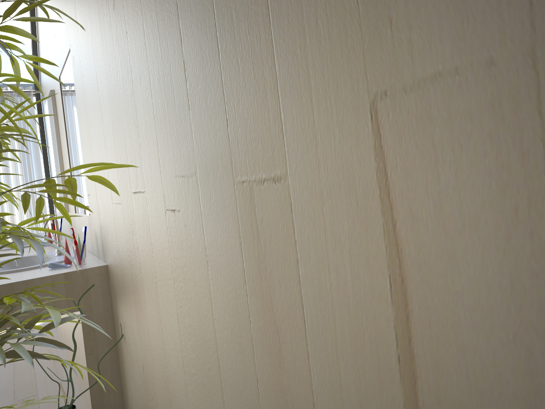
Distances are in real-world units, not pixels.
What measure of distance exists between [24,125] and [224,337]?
3953 millimetres

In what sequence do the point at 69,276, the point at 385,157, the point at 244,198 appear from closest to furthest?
the point at 385,157
the point at 244,198
the point at 69,276

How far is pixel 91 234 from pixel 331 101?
219 centimetres

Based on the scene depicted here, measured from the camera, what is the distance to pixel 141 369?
1.74 metres

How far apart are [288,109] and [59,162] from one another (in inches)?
121

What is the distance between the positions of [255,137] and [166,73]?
0.45 meters

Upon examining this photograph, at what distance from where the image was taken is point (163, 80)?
1.10 meters

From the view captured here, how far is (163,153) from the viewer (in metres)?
1.17

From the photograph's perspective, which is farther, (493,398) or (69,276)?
(69,276)

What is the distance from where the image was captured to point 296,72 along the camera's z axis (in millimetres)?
608

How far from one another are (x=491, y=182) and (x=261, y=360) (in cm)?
56

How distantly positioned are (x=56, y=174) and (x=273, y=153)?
3.36 meters

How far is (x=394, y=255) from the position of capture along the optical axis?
50cm

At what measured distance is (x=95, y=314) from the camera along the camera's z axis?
2.10 meters

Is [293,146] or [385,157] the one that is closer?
[385,157]

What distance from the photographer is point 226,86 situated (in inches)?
31.5

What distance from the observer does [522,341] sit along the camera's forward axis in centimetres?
38

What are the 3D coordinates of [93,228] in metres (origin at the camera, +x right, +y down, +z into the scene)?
(-0.89, 0.12, 2.36)

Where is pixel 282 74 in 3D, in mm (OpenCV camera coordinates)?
(14, -178, 638)

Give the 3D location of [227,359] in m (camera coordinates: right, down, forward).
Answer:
(-0.09, 0.31, 0.96)

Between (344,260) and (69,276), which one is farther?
(69,276)

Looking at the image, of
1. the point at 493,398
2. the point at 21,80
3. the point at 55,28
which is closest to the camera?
the point at 493,398

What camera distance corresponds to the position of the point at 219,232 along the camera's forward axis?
911 mm
